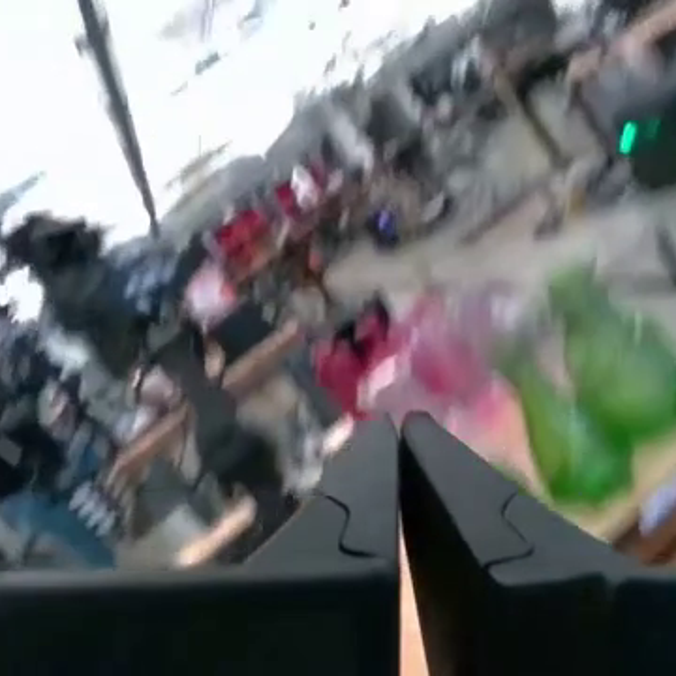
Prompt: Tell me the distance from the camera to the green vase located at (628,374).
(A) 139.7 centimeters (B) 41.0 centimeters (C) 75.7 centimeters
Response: B

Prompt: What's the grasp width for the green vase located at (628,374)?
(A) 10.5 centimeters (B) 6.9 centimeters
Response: B

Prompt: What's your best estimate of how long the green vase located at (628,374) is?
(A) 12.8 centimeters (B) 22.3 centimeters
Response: A

